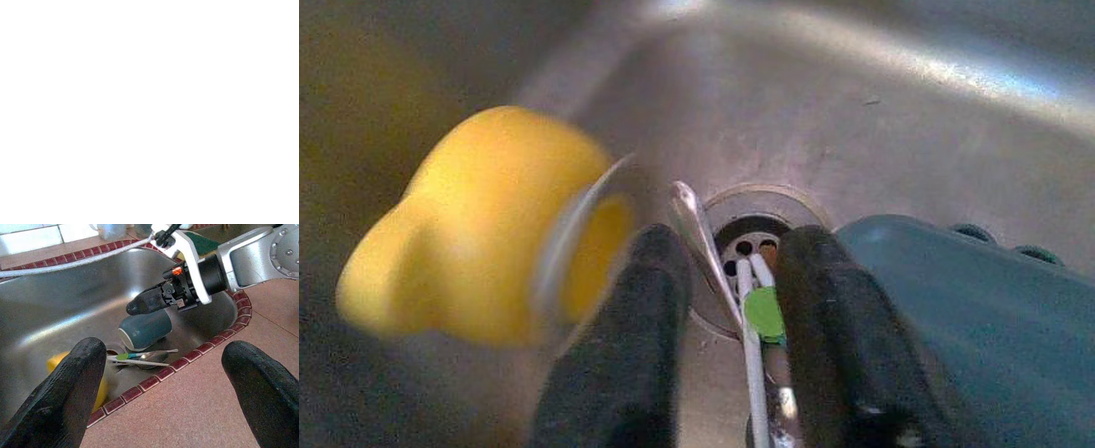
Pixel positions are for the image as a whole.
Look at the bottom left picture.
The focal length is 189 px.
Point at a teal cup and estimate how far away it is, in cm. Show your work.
Position in the image: (145, 329)
Edges: (122, 341), (167, 315)
Apparent span = √((167 − 122)² + (341 − 315)²) = 52 px
Physical span ≈ 10.6 cm
Depth = focal length × physical span ÷ apparent span = 189 × 10.6 ÷ 52 = 38.5 cm
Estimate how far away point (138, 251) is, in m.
0.42
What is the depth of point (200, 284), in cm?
21.7
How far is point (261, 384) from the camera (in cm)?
7.2
